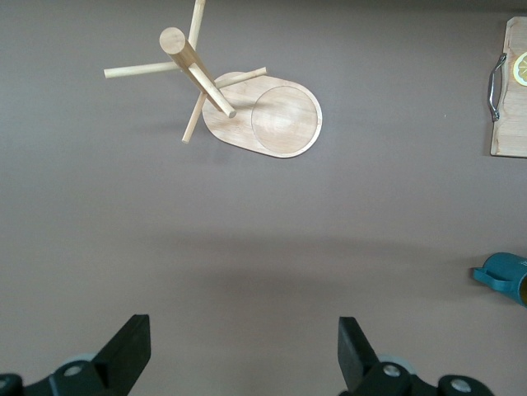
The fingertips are 43.8 centimeters off the table.
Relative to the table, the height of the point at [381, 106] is 0.0 centimeters.
